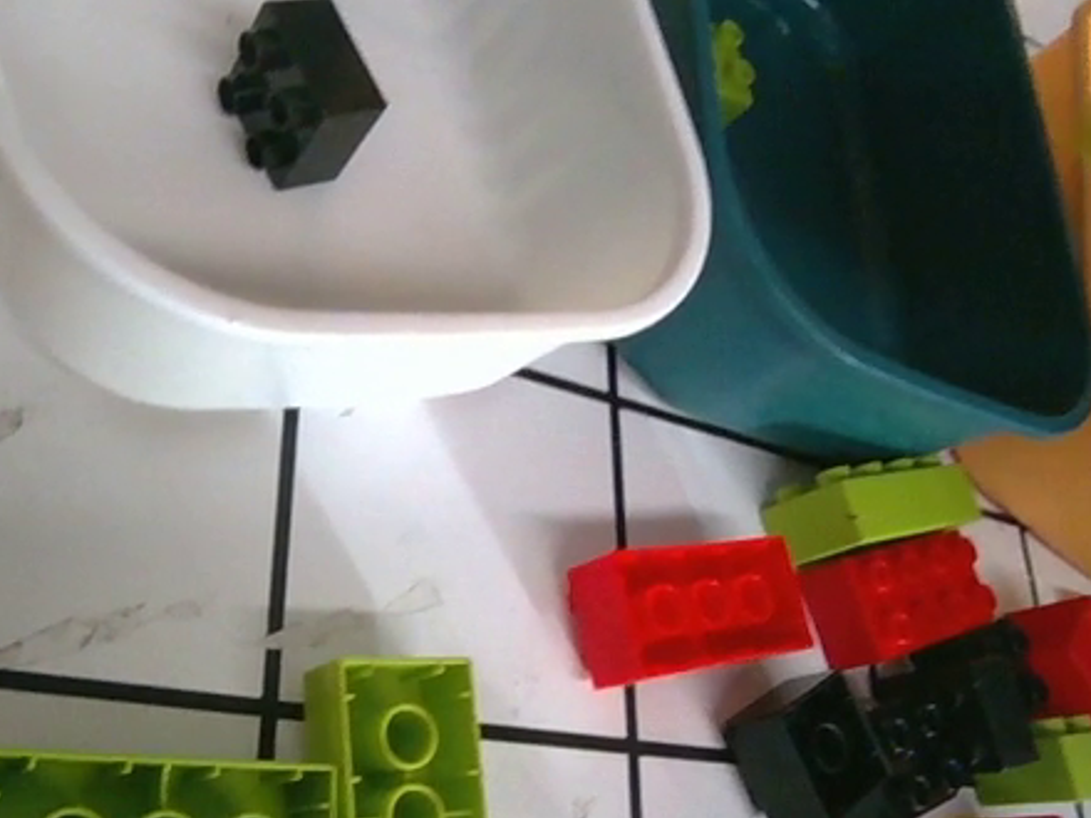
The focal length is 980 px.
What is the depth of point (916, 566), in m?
0.30
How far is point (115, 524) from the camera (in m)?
0.21
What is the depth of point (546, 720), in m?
0.24
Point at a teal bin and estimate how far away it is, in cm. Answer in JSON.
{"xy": [886, 306], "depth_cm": 36.2}
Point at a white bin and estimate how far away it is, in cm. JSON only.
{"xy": [521, 209], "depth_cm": 27.4}
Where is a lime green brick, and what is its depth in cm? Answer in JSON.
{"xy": [869, 504], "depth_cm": 28.1}
